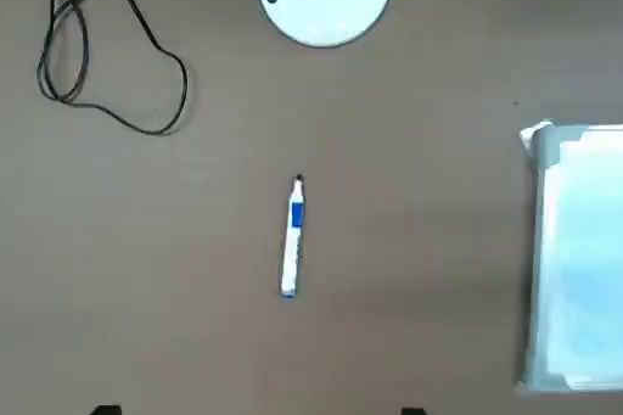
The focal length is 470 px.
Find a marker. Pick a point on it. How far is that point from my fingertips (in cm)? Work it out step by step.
Where the fingertips would meet: pixel (264, 414), depth ≈ 15.6 cm
Marker: pixel (296, 196), depth ≈ 51.7 cm
Ahead = object depth - fingertip depth = 51.7 - 15.6 = 36.1 cm
Right of the fingertips ≈ 1.6 cm
Down from the fingertips ≈ -12.1 cm
Total distance = sqrt(ahead^2 + right^2 + down^2) = sqrt(36.1^2 + 1.6^2 + (-12.1)^2) = 38.1 cm
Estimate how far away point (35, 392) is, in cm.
57.2
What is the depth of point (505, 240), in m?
0.522
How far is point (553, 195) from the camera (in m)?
0.504
